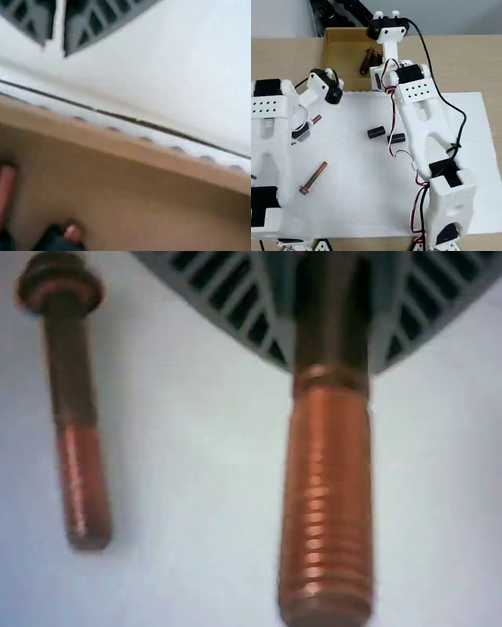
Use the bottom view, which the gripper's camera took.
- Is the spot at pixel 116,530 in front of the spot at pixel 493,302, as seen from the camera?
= no
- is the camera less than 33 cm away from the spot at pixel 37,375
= yes
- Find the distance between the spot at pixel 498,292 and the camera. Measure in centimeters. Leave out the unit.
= 16.6
